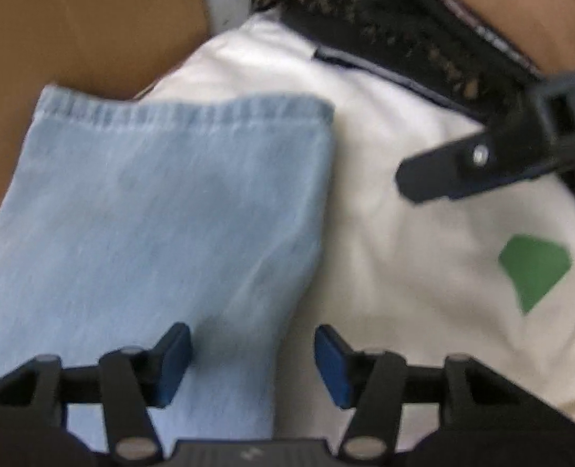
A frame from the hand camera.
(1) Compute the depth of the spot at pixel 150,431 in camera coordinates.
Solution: 6.4 cm
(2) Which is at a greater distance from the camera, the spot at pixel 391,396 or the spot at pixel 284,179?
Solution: the spot at pixel 284,179
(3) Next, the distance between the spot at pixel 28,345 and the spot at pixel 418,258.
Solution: 19.6 cm
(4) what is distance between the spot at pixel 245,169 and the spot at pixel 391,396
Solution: 14.4 cm
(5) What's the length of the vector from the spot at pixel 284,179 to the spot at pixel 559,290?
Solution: 15.7 cm
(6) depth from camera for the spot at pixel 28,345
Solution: 15.5 cm
